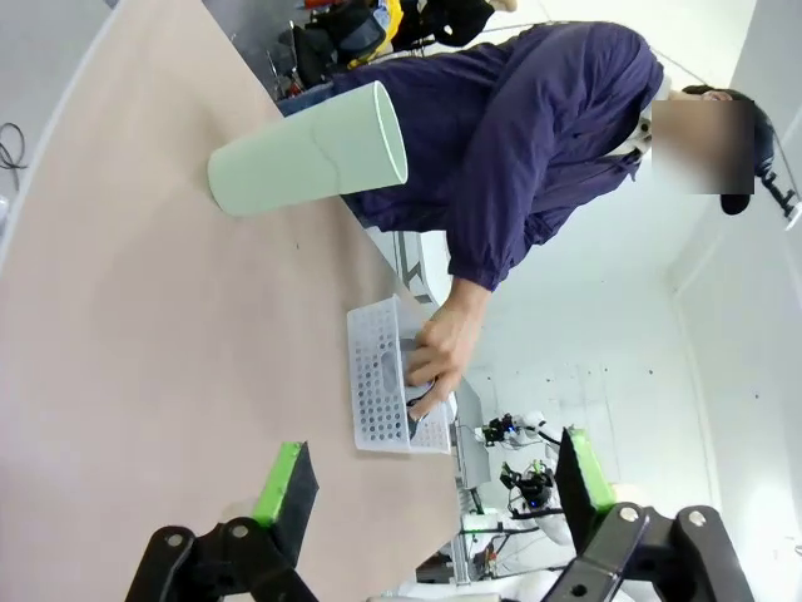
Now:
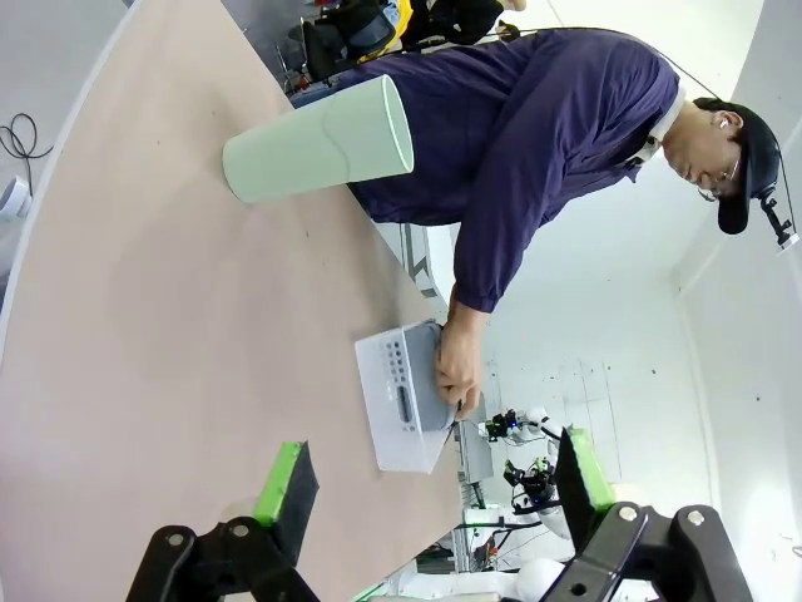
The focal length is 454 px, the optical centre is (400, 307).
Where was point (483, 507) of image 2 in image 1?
[481, 512]
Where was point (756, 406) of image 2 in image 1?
[755, 404]
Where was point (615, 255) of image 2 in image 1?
[610, 256]
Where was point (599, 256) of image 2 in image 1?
[594, 257]
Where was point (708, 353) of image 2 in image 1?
[705, 352]
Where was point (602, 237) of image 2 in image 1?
[596, 238]
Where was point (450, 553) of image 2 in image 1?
[449, 559]
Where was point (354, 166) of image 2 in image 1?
[344, 176]
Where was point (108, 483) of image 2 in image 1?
[95, 517]
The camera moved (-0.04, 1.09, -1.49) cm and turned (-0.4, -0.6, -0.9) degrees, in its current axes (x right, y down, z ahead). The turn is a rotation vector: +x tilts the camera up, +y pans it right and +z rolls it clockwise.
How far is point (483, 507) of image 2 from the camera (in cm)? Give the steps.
Match in image 1: (481, 512)
Lens distortion: too large to triangulate
Depth ≈ 217.7 cm
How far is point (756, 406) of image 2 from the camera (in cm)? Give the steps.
Match in image 1: (755, 404)
Lens distortion: too large to triangulate
Depth ≈ 221.3 cm
